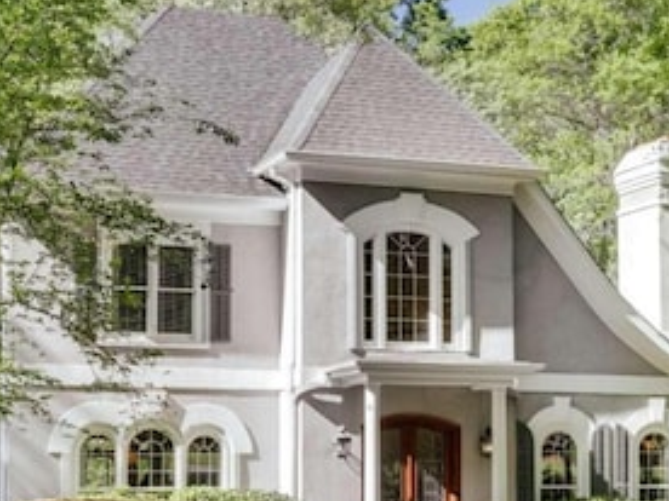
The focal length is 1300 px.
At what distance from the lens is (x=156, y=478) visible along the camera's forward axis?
62.4 feet

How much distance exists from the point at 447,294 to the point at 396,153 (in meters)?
2.28

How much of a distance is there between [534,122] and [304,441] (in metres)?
19.2

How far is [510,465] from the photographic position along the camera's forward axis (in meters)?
19.6

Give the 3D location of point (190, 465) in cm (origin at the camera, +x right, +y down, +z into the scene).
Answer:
(-215, 321, 1915)

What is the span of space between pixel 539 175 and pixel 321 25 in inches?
540

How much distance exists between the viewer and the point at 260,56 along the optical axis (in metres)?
22.6

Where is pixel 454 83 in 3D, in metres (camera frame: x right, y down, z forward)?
(3.30, -4.59, 36.53)

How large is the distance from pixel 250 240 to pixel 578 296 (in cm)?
528

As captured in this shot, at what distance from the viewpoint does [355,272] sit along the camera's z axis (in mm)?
19163

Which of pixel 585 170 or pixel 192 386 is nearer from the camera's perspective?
pixel 192 386

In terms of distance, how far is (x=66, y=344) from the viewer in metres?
18.7

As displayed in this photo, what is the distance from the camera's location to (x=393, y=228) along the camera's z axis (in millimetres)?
19468

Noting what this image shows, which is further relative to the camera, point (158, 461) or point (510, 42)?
point (510, 42)

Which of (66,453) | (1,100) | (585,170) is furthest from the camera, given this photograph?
(585,170)

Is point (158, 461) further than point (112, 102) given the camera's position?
Yes

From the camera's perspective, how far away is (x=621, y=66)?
18337 mm

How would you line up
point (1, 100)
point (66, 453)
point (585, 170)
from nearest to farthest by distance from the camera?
1. point (1, 100)
2. point (66, 453)
3. point (585, 170)

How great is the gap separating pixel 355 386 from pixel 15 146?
25.4 ft

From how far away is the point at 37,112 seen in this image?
12.2 m

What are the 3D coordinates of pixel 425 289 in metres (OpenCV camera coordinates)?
(1.37, 0.59, 19.76)

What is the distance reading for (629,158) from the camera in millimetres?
22299

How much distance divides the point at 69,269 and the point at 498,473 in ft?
25.7
